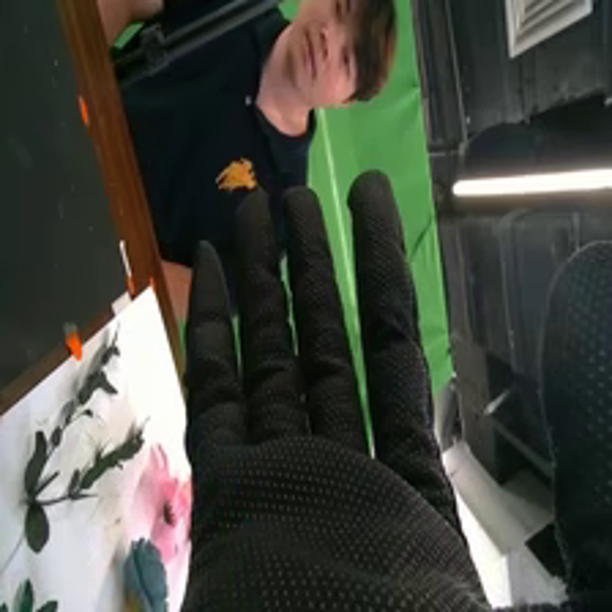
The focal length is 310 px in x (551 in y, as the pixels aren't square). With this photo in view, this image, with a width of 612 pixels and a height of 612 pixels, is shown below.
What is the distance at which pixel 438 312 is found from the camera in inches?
59.47

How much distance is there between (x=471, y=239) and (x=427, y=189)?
54.67 inches

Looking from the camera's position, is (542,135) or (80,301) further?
(542,135)

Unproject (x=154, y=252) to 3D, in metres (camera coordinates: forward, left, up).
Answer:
(0.457, 0.229, 0.043)

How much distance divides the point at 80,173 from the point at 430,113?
294.1cm

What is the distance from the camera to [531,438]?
8.665 ft

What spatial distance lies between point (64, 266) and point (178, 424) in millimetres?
202

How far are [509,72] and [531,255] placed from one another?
713mm

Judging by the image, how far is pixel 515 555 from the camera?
2866 mm

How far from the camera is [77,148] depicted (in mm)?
301

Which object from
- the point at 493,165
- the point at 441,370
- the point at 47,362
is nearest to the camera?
the point at 47,362

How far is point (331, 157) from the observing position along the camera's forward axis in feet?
4.594

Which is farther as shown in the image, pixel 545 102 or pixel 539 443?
pixel 539 443

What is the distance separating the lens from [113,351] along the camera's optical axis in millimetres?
292

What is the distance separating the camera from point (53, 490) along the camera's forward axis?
0.630 feet

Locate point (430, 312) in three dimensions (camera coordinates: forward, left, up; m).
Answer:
(1.494, -0.588, -0.024)

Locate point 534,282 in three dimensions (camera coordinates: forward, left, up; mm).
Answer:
(2140, -1574, 84)

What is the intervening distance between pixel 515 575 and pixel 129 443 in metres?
3.612

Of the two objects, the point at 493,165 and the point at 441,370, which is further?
the point at 493,165

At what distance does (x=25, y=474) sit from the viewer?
0.176 m

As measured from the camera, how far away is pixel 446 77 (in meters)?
2.529

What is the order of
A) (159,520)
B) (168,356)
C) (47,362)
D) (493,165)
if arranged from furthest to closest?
(493,165) → (168,356) → (159,520) → (47,362)

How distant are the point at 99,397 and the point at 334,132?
127.2cm
